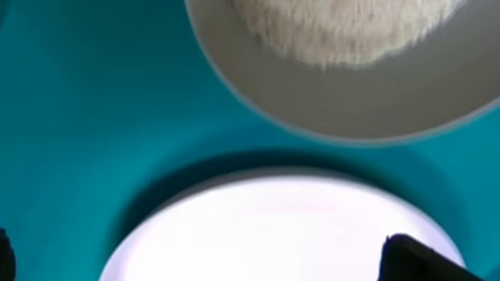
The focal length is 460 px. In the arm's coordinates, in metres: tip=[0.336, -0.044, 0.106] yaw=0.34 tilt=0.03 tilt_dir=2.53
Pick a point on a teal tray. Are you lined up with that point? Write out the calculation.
Teal tray: at (80, 118)
Spot straight below the gripper: (199, 60)
Gap right in the picture ≈ -0.054 m
Gap up in the picture ≈ -0.030 m
Picture right, in the arm's axes = (cos(yaw), sin(yaw)) = (cos(0.34), sin(0.34)) = (0.943, 0.333)
Picture up, in the arm's axes = (-sin(yaw), cos(yaw)) = (-0.333, 0.943)
Move = gap right × picture right + gap up × picture up = -0.054 × (0.943, 0.333) + (-0.030) × (-0.333, 0.943) = (-0.041, -0.046) m
New position = tip + move = (0.336, -0.044) + (-0.041, -0.046) = (0.295, -0.090) m
Distance to move = √((-0.041)² + (-0.046)²) = 0.062 m
Lined up (within 0.02 m)? 0.062 ≥ 0.02, so no
